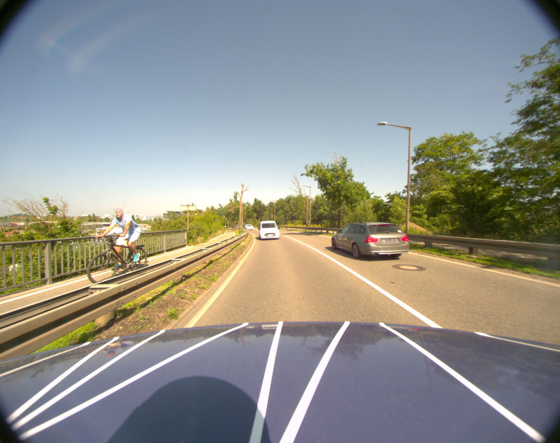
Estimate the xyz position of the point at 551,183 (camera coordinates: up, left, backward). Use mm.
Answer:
(1462, -9907, -7212)

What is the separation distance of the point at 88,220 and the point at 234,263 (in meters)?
9.37

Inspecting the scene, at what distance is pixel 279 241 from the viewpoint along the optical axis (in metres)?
16.8

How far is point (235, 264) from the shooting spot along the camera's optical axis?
7742 millimetres

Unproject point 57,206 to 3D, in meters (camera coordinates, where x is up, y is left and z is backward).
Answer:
(1.01, 12.73, -11.18)

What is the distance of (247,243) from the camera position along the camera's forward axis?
14.7 metres

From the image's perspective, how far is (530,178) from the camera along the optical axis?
9362 millimetres

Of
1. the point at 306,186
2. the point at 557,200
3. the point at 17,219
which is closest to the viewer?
the point at 557,200

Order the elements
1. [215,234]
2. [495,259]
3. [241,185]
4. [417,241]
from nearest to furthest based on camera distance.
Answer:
[417,241] → [495,259] → [241,185] → [215,234]

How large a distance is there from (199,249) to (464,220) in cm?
1496

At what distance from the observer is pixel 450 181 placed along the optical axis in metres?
24.9

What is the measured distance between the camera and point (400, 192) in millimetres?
28065

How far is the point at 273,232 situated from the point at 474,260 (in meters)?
13.3

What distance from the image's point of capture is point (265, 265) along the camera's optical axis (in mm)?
7813

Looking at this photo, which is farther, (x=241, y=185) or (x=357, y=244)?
(x=241, y=185)

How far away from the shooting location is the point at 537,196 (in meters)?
7.95

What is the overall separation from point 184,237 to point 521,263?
1394 centimetres

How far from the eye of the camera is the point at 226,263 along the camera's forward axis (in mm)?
7604

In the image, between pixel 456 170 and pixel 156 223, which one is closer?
pixel 156 223

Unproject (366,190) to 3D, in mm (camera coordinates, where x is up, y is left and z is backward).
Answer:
(7618, -19628, -45088)

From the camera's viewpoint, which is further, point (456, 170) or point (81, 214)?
point (456, 170)

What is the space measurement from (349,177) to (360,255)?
14564 mm

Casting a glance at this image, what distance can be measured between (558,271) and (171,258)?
39.1 feet
